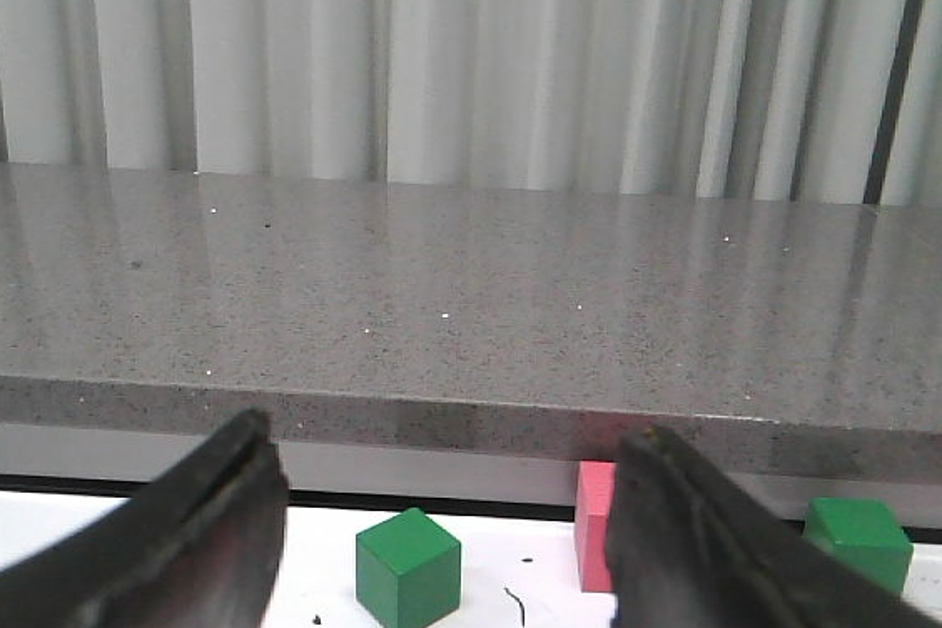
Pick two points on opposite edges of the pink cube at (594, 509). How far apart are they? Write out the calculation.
Real span ≈ 8.1 cm
Endpoints: (593, 590), (595, 463)
Apparent span = √((595 − 593)² + (590 − 463)²) = 127 px
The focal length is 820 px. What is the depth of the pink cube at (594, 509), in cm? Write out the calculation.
Depth = focal length × real span ÷ apparent span = 820 × 8.1 ÷ 127 = 52.3 cm
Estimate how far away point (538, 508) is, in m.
0.611
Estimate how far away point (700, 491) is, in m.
0.091
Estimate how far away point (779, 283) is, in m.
0.830
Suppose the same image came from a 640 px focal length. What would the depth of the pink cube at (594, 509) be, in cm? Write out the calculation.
Depth = focal length × real span ÷ apparent span = 640 × 8.1 ÷ 127 = 40.8 cm
